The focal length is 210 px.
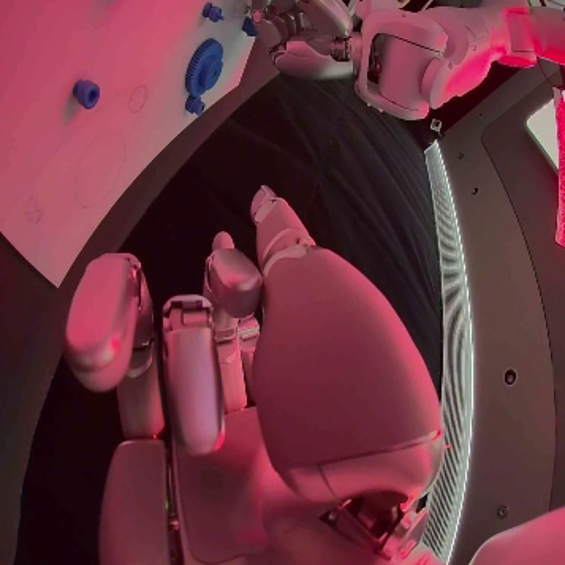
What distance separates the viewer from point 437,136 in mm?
2338

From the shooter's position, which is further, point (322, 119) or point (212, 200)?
point (322, 119)

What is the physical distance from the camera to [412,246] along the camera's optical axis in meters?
1.205

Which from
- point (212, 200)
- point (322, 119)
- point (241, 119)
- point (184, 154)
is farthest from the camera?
point (322, 119)

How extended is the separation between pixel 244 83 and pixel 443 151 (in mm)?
3052

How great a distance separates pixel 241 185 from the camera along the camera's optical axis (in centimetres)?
62.3

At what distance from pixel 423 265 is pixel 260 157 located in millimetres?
1172

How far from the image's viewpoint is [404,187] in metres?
1.436

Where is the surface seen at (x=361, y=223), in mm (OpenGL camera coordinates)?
(367, 217, -935)

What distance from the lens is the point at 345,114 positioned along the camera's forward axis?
126.0cm

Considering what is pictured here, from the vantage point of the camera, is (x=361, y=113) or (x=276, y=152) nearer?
(x=276, y=152)

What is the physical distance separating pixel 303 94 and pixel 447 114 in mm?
2655

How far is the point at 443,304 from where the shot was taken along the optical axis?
1.269m

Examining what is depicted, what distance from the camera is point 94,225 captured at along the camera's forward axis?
0.538 feet

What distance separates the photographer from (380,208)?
3.570 feet

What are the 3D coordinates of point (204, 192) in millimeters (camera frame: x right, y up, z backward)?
(-215, 201, -549)

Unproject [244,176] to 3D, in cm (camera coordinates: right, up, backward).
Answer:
(-12.0, 27.0, -63.9)

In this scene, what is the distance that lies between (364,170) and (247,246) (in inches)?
35.58

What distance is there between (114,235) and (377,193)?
4.054ft

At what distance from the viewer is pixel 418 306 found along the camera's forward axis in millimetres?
1060

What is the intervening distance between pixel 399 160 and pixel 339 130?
34.11 inches

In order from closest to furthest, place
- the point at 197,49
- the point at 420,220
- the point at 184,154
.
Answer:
the point at 197,49 → the point at 184,154 → the point at 420,220

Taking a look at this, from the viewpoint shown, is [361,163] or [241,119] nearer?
[241,119]
